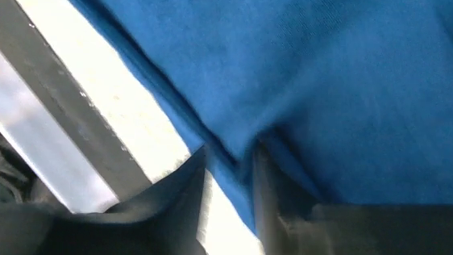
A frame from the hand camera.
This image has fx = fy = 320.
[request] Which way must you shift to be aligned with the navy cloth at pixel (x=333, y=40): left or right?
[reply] right
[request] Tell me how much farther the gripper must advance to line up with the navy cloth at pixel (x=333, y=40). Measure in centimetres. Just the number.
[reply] 1.4
